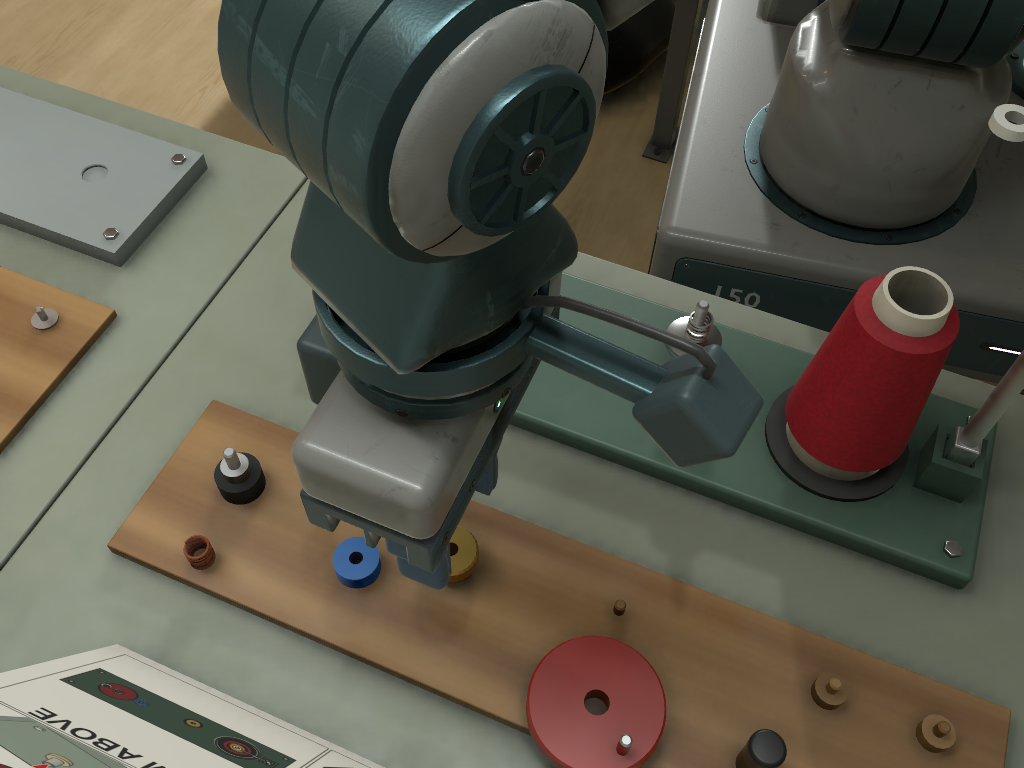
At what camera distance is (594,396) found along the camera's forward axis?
0.50 metres

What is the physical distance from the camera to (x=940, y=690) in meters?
0.42

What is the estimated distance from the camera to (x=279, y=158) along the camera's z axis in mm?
614

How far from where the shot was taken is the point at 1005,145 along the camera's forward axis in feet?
2.35

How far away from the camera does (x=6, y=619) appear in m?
0.44

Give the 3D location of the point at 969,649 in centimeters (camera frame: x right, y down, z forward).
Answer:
(20.7, 12.0, 44.0)

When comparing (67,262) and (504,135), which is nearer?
(504,135)

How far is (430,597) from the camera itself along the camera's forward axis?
44.1 centimetres

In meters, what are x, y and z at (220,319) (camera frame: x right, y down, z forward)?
(-0.162, -0.036, 0.540)

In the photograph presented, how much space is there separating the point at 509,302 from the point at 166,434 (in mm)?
297

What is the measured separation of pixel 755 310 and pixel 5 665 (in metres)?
0.41

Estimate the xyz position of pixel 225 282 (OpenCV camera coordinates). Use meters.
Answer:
(-0.164, -0.058, 0.557)

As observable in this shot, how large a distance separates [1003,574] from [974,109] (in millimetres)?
301

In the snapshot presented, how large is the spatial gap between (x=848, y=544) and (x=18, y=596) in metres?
0.39

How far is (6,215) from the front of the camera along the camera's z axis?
1.859 ft

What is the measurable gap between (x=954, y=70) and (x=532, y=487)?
1.224 feet

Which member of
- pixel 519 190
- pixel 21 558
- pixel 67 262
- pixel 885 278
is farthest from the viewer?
pixel 67 262

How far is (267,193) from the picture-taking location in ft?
1.96

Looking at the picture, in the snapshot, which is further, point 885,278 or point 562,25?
point 885,278

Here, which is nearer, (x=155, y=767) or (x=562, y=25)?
(x=562, y=25)

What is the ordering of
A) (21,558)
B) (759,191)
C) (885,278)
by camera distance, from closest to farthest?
(885,278) < (21,558) < (759,191)

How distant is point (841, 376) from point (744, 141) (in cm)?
34.0

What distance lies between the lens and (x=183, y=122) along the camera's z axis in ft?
5.97
